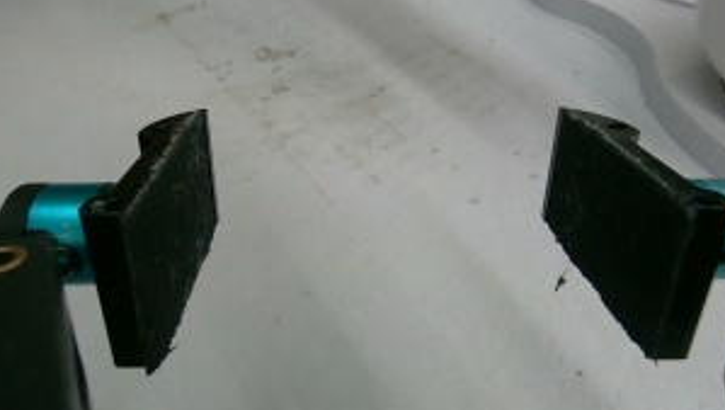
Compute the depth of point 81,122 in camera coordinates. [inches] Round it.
Roughly 9 inches
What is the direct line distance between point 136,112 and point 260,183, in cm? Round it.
Roughly 8 centimetres
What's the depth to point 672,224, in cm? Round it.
Roughly 8 centimetres
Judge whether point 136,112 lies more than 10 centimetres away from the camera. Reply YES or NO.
YES
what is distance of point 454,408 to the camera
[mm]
Roughly 168 millimetres
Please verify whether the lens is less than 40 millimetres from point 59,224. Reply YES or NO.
NO
